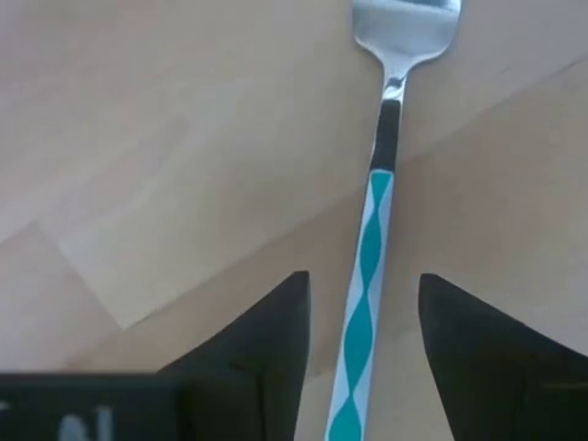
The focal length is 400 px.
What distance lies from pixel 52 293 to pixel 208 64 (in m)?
0.104

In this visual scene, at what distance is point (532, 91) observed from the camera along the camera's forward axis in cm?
10.2

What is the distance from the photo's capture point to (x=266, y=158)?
12.4 centimetres

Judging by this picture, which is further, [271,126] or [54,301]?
[54,301]

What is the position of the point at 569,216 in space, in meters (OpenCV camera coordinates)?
(0.080, -0.001, 0.107)

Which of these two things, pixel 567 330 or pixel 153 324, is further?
pixel 153 324

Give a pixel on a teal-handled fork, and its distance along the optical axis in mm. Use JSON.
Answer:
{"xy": [373, 233], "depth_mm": 117}

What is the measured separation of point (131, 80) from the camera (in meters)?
0.127

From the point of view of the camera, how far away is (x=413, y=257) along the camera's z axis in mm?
121

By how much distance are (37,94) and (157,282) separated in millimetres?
72

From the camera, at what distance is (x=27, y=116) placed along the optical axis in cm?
13.8

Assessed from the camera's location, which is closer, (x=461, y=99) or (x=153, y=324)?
(x=461, y=99)

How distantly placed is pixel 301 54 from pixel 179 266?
0.263 feet

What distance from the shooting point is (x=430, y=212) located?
0.382ft

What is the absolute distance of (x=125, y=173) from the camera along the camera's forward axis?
0.136 meters

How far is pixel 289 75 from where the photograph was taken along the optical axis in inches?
4.56

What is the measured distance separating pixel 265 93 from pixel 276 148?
0.016 meters

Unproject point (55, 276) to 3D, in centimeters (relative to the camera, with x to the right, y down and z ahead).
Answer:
(-8.6, 2.0, 15.3)
